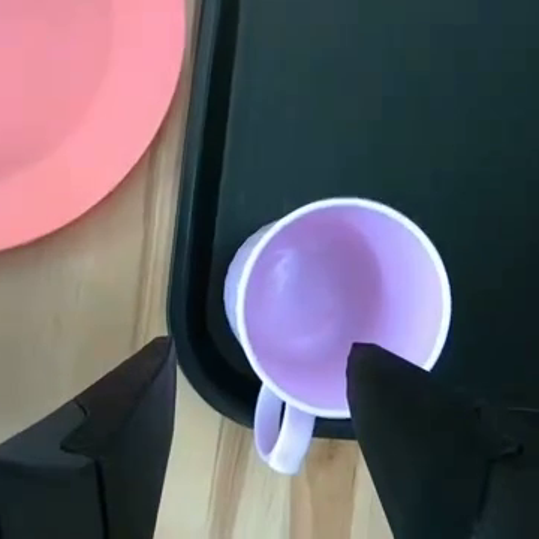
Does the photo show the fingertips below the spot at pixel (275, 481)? No.
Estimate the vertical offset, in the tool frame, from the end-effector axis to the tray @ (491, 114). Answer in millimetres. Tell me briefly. You'd move 48 millimetres up.
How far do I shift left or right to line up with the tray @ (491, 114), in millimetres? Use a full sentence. Measured left/right from the fingertips, the tray @ (491, 114) sits 154 millimetres to the right.
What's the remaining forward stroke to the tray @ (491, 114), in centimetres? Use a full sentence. The forward offset of the tray @ (491, 114) from the gripper's fingertips along the gripper's pointing direction is 21.1 centimetres.
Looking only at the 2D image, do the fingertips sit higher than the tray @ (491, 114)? No.
